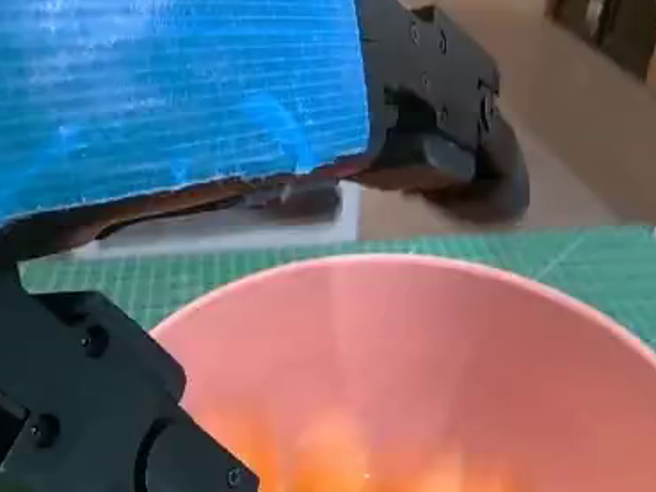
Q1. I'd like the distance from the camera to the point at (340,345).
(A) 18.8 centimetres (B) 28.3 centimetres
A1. (B)

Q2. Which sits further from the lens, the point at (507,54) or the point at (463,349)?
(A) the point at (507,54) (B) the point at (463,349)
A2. (A)

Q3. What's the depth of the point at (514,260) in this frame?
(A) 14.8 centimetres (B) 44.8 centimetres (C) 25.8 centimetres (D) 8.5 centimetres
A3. (B)

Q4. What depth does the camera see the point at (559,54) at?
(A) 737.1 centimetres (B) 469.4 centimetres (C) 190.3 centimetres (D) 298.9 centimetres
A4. (D)

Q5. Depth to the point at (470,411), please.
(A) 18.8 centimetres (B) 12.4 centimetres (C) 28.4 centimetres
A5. (C)

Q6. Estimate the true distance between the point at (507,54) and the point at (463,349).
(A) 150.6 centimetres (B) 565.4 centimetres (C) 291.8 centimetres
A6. (C)

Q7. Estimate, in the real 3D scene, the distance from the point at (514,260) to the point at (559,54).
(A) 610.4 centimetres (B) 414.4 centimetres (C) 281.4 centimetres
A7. (C)

